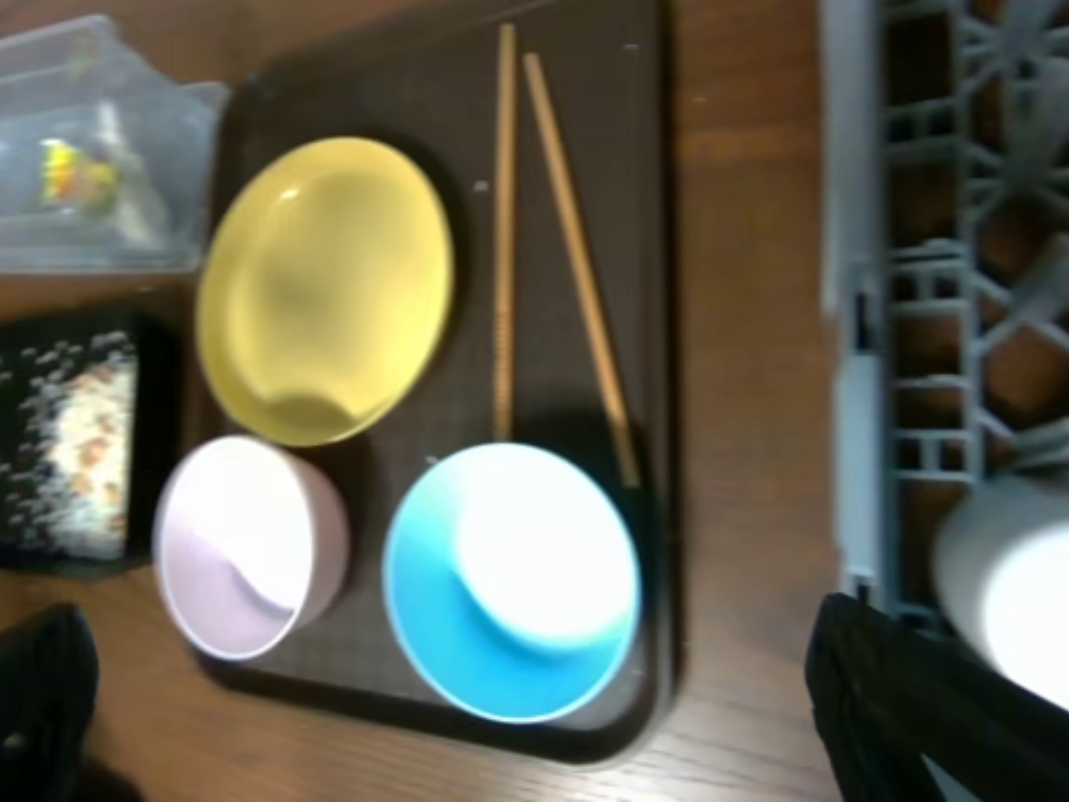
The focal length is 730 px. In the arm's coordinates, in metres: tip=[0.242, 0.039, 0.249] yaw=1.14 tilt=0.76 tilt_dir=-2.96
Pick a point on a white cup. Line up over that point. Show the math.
White cup: at (1056, 584)
Going straight down, the gripper lands at: (719, 561)
Error right in the image ≈ 0.099 m
Error up in the image ≈ 0.002 m
Image right, in the arm's axes = (cos(yaw), sin(yaw)) = (cos(1.14), sin(1.14)) = (0.418, 0.909)
Image up, in the arm's axes = (-sin(yaw), cos(yaw)) = (-0.909, 0.418)
Move = error right × image right + error up × image up = 0.099 × (0.418, 0.909) + 0.002 × (-0.909, 0.418) = (0.040, 0.091) m
Target = tip + move = (0.242, 0.039) + (0.040, 0.091) = (0.282, 0.130) m
Length of the move = √(0.040² + 0.091²) = 0.099 m
Lined up to begin with (within 0.02 m)? 0.099 ≥ 0.02, so no
